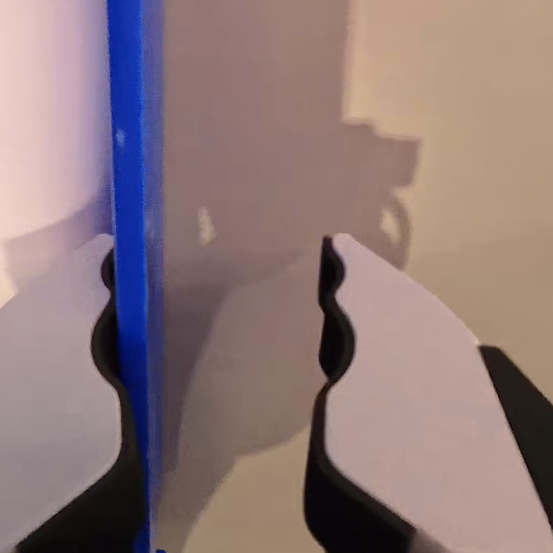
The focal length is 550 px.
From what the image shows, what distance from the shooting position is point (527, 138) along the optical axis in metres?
0.183

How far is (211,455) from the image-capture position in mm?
233

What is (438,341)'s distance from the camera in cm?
9.8

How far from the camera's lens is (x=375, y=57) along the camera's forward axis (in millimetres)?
172

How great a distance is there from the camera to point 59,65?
0.112 meters

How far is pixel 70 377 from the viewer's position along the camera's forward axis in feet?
0.278
